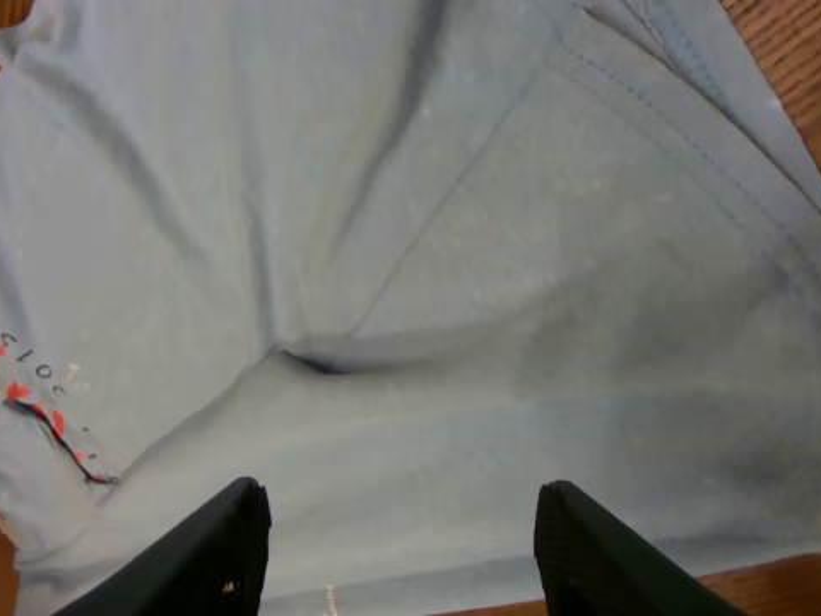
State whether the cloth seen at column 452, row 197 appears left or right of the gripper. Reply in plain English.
Relative to the gripper, the cloth seen at column 452, row 197 is on the right.
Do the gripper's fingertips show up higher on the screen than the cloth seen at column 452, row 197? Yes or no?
No.
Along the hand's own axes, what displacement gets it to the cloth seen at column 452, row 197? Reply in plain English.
Using the gripper's own axes, the move from the fingertips to the cloth seen at column 452, row 197 is 1.7 cm right, 2.7 cm up and 11.3 cm forward.
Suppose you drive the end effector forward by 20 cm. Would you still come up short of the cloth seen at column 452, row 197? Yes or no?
no
